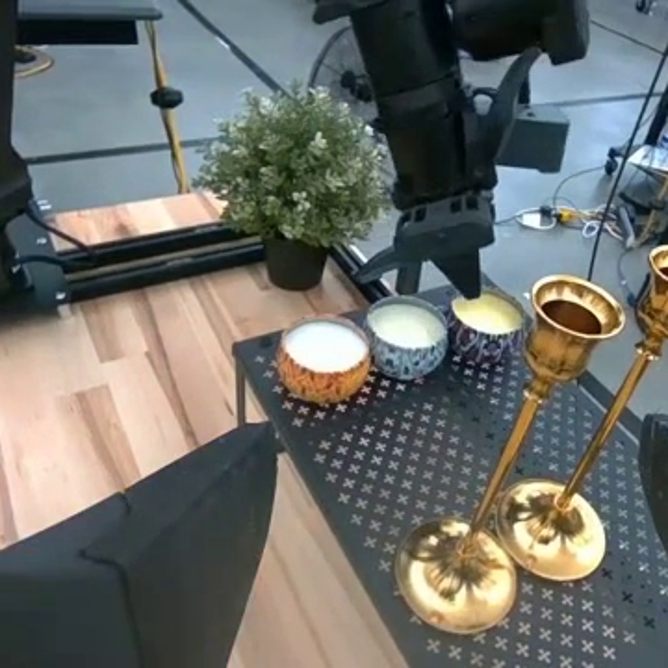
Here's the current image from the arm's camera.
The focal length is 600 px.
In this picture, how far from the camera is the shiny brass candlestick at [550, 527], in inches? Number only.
13.7
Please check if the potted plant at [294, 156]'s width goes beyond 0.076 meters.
yes
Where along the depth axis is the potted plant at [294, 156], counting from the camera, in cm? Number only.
57.9
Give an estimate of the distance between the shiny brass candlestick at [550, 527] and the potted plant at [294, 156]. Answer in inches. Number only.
16.3
